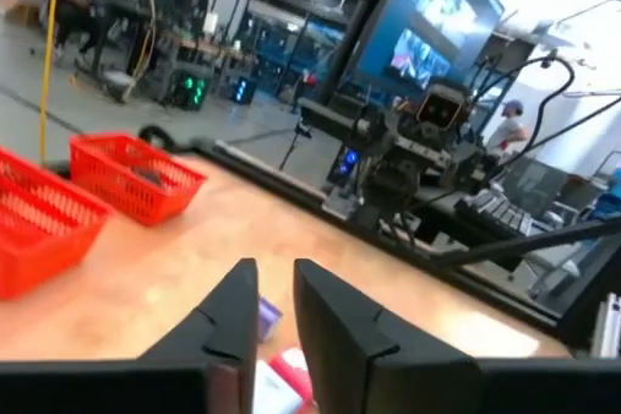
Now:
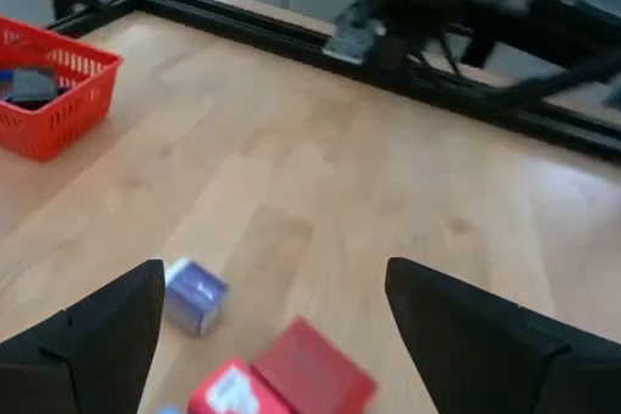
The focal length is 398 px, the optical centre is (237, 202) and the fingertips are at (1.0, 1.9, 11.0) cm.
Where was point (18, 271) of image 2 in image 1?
[145, 285]
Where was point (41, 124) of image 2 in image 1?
[163, 202]
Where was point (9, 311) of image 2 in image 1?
[143, 304]
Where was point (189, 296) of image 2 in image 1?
[259, 312]
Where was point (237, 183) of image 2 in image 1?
[272, 269]
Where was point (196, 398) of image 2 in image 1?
[277, 357]
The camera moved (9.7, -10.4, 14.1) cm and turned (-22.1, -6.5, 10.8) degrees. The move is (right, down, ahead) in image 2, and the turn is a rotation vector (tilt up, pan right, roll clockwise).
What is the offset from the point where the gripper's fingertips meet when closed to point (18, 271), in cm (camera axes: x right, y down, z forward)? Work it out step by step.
Same point in image 1: (145, 285)
Lens distortion: small
Corrected for the turn = (145, 285) rotated by (22.1, 6.5, -10.8) degrees = (195, 141)
Disparity in x = 195 - 18 = 177 px
Pixels from centre = 195 - 237 = -42 px
Depth = (focal length * move right - pixels from centre * move ahead) / disparity = (398 * 9.7 - (-42) * 14.1) / 177 = (3860.6 - (-592.2)) / 177 = 4452.8 / 177 = 25.2 cm
Right of the camera = (x - centre x) * depth / focal length = (18 - 237) * 25.2 / 398 = -13.9 cm
Down from the camera = (y - centre y) * depth / focal length = (271 - 202) * 25.2 / 398 = 4.4 cm
From the fingertips = (right, down, depth) - fingertips = (-13.9, 4.4, 25.2) - (1.0, 1.9, 11.0) = (-14.9, 2.5, 14.2) cm
Between the fingers? no
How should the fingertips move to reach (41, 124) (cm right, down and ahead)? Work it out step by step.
Same point in image 1: (163, 202)
Lens distortion: small
Corrected for the turn = (163, 202) rotated by (22.1, 6.5, -10.8) degrees = (192, 53)
Disparity in x = 192 - 41 = 151 px
Pixels from centre = 192 - 237 = -45 px
Depth = (focal length * move right - pixels from centre * move ahead) / disparity = (398 * 9.7 - (-45) * 14.1) / 151 = (3860.6 - (-634.5)) / 151 = 4495.1 / 151 = 29.8 cm
Right of the camera ≈ -14.8 cm
Down from the camera ≈ -5.9 cm
From the fingertips = (right, down, depth) - fingertips = (-14.8, -5.9, 29.8) - (1.0, 1.9, 11.0) = (-15.8, -7.8, 18.8) cm
Between the fingers? no
